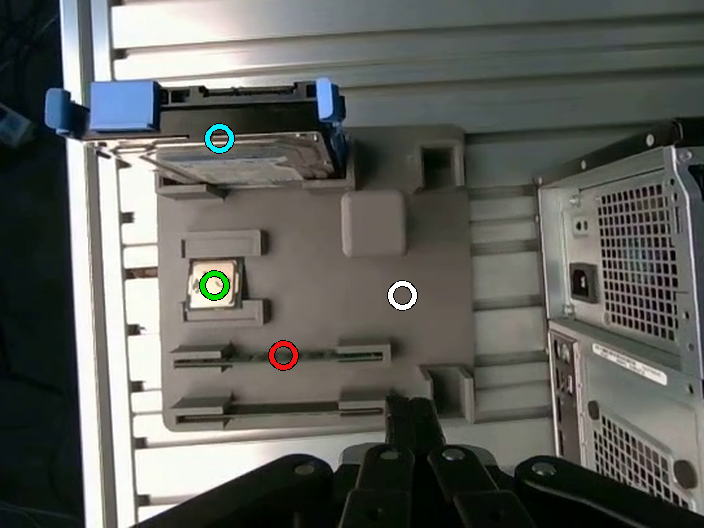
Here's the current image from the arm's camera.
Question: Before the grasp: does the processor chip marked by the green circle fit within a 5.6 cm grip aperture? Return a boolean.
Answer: True

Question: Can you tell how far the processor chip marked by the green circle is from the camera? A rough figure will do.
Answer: 35 cm

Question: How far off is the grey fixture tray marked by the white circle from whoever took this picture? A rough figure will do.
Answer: 36 cm

